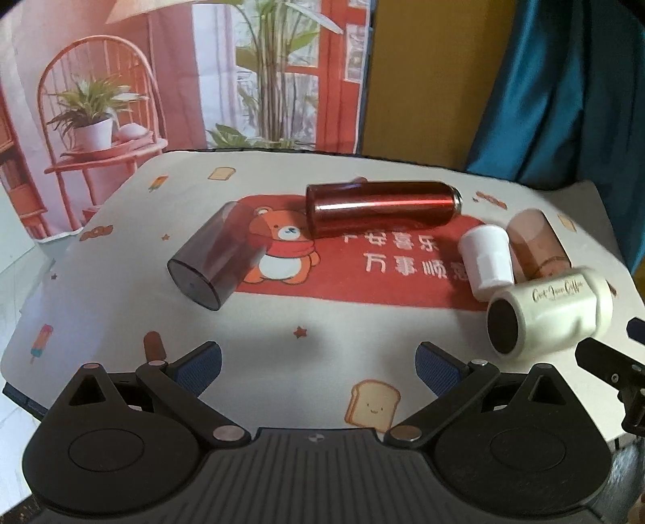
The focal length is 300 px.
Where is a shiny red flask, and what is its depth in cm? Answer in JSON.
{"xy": [383, 210], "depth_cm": 33.8}
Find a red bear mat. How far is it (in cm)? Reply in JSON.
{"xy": [363, 262], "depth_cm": 33.8}
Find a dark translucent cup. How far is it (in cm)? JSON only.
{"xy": [217, 256], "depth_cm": 26.3}
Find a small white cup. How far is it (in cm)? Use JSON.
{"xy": [486, 258], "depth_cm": 28.2}
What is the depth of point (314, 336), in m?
0.270
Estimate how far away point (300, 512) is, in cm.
3.8
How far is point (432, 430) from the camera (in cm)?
6.0
